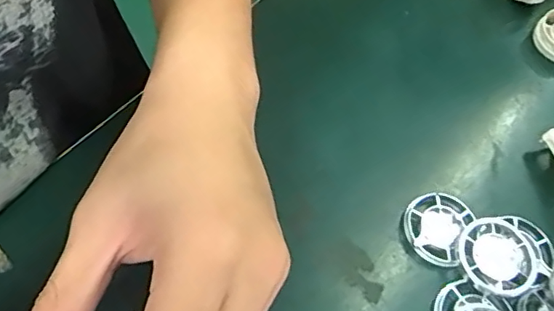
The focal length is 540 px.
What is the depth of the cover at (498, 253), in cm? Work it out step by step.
Endpoints: (459, 258), (537, 259)
True span ≈ 4.0 cm
Span in pixels = sqrt((537 - 459)^2 + (259 - 258)^2) = 78 px
Distance from the camera = focal length * true span / span in pixels = 540 * 4.0 / 78 = 27.7 cm
